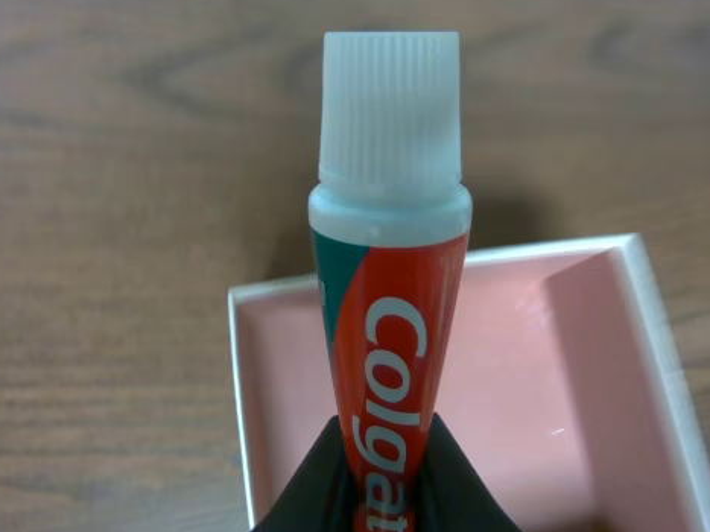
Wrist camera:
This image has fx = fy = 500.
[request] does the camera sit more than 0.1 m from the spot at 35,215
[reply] yes
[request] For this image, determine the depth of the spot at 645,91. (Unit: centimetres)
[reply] 37.1 cm
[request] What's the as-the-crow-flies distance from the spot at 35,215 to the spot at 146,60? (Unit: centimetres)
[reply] 12.3 cm
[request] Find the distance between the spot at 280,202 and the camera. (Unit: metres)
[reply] 0.316 m
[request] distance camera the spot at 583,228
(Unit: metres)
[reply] 0.336 m
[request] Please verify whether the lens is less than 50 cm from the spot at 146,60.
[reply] yes
